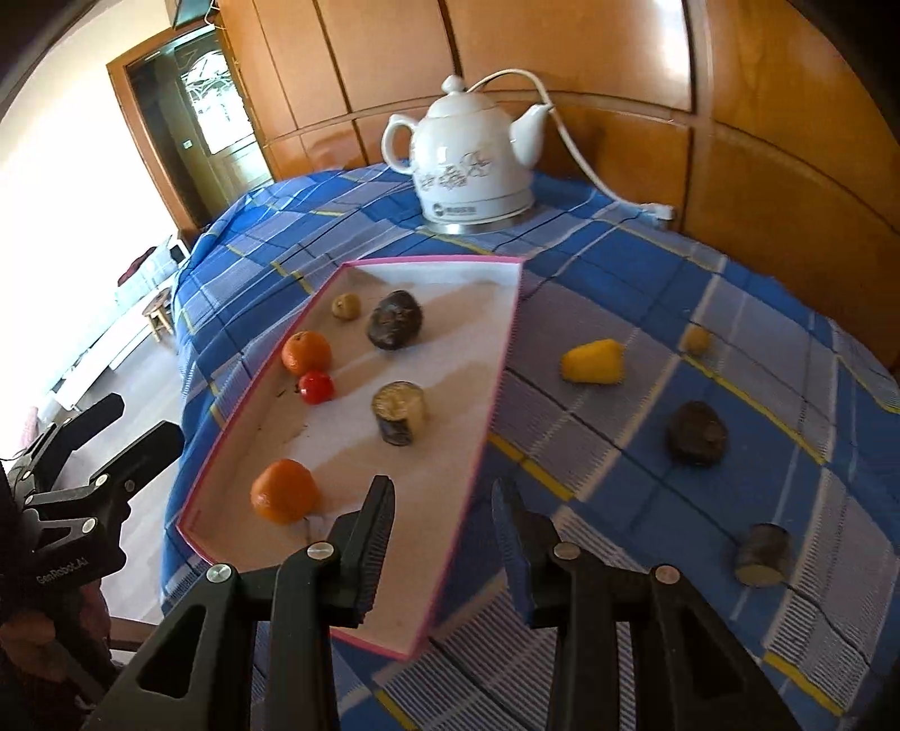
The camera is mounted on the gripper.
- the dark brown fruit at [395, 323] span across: 2 inches
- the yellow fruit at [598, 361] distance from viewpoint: 8 inches
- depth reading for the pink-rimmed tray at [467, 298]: 12 inches
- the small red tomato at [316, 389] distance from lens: 10 inches
